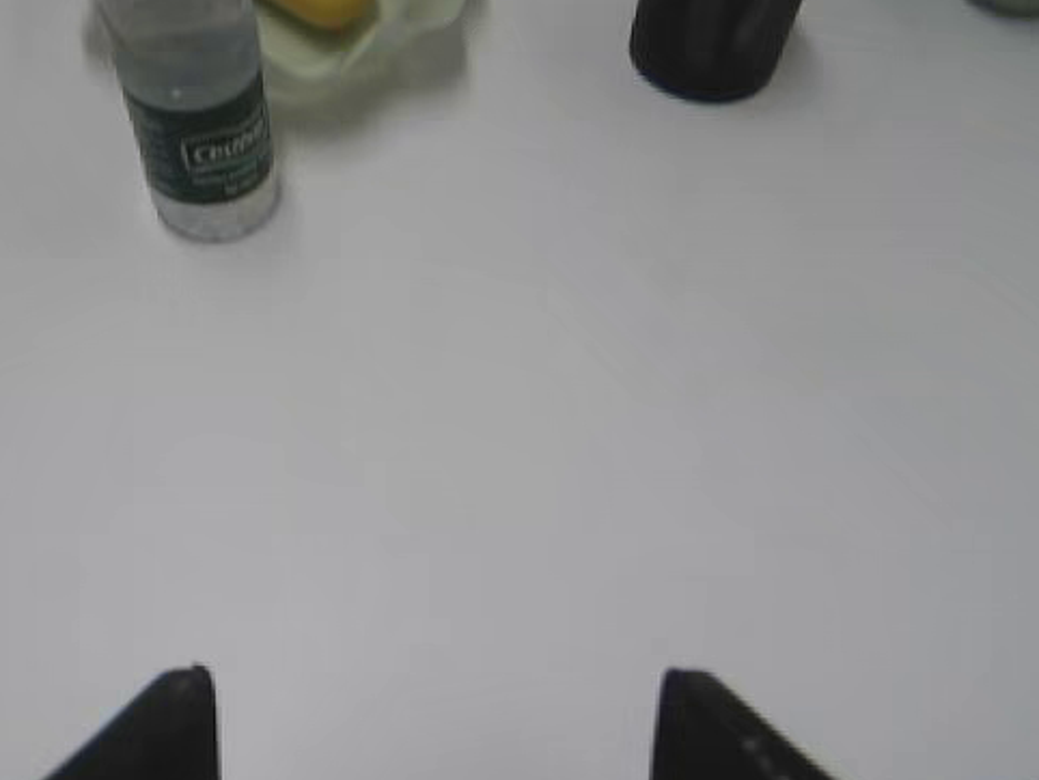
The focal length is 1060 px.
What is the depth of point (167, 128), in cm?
43.3
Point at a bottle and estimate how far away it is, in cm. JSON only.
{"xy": [199, 113], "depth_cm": 42.7}
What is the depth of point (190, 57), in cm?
41.1
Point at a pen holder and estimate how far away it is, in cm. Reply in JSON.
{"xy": [712, 35], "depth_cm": 51.3}
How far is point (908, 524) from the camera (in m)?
0.428
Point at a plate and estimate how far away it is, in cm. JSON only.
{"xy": [406, 31], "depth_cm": 50.9}
